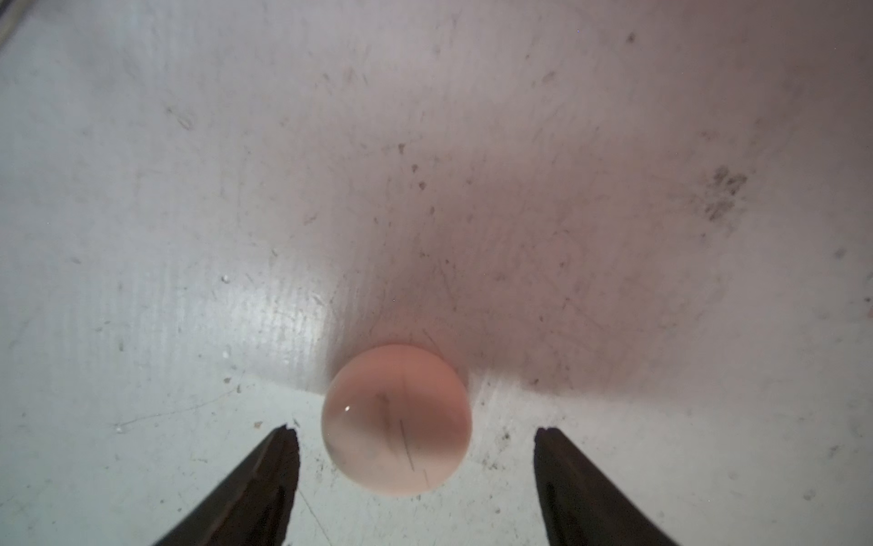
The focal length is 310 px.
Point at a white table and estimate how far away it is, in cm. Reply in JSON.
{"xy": [189, 189], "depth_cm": 9.1}
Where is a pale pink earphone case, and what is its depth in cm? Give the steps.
Pixel: (396, 420)
Opposite edges: (321, 419), (471, 419)
Apparent size = 471 - 321 = 150 px
Physical size ≈ 4.8 cm
Distance = focal length * physical size / apparent size = 310 * 4.8 / 150 = 9.9 cm
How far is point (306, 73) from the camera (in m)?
0.082
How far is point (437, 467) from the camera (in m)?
0.097
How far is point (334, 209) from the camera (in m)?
0.093
